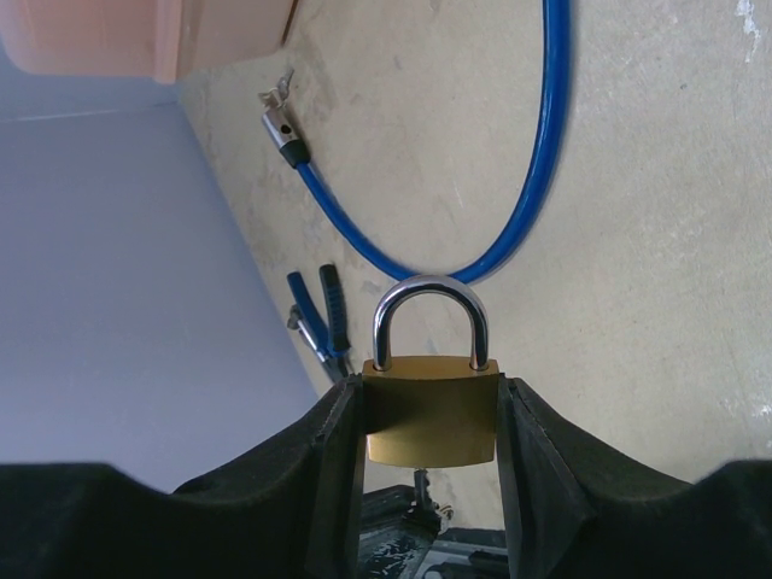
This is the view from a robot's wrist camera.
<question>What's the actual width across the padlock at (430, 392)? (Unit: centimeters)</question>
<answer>Something like 3.7 cm.</answer>
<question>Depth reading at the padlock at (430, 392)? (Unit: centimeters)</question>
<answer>14.0 cm from the camera.</answer>
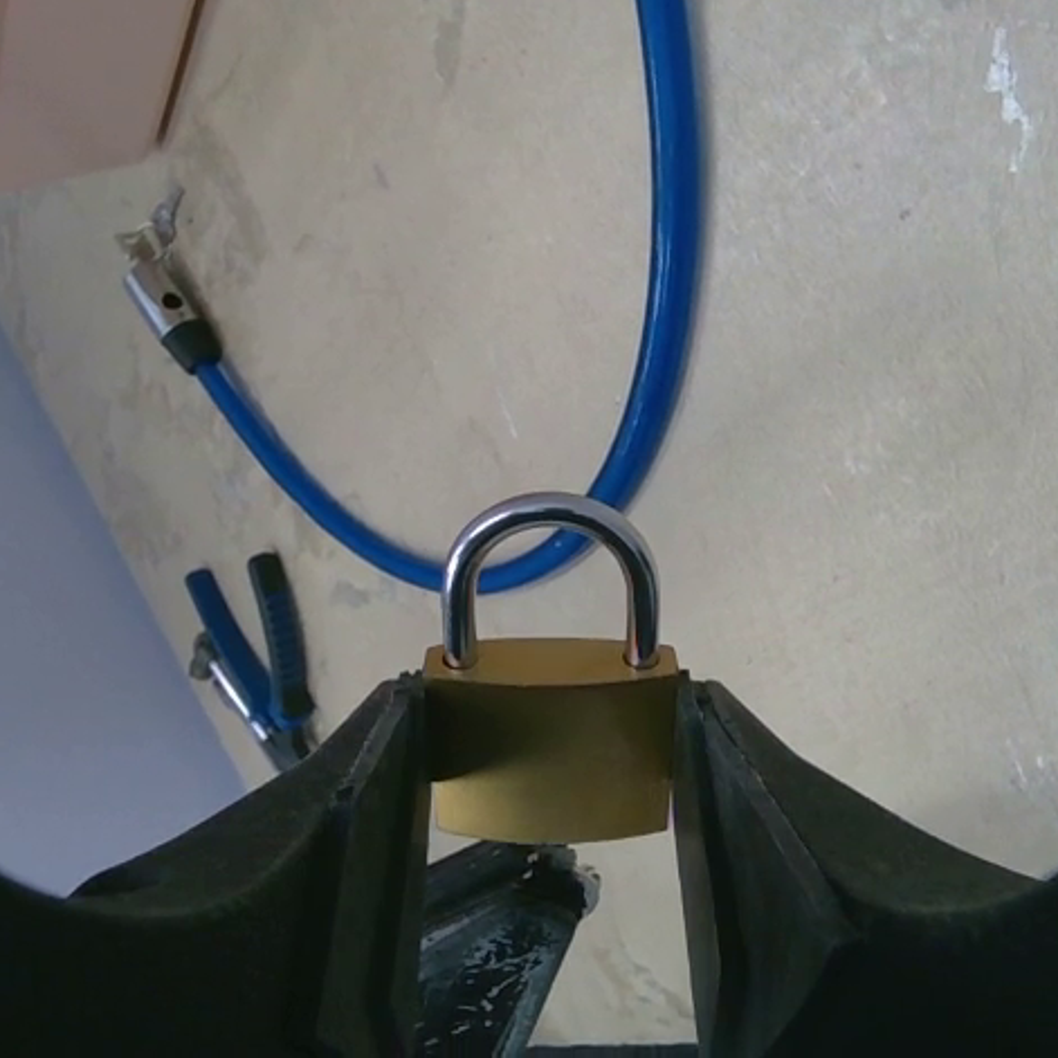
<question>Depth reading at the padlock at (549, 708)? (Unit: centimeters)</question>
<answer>13.8 cm from the camera.</answer>
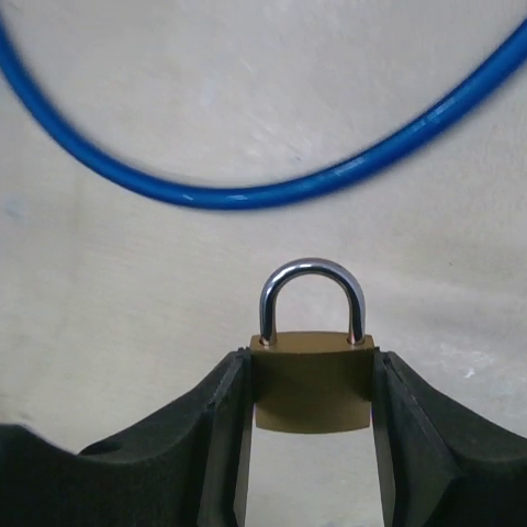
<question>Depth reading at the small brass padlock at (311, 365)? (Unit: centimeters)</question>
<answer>14.0 cm from the camera.</answer>
